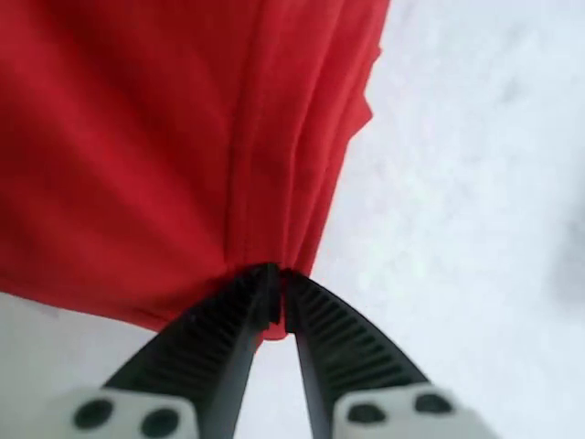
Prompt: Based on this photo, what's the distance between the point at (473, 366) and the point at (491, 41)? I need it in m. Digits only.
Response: 0.10

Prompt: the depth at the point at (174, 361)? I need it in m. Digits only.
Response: 0.09

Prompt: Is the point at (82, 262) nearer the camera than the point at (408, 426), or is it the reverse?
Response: point at (408, 426)

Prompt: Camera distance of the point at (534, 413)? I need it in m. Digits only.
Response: 0.15

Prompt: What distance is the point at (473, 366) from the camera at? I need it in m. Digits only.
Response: 0.14

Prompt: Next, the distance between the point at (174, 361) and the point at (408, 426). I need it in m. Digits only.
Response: 0.05

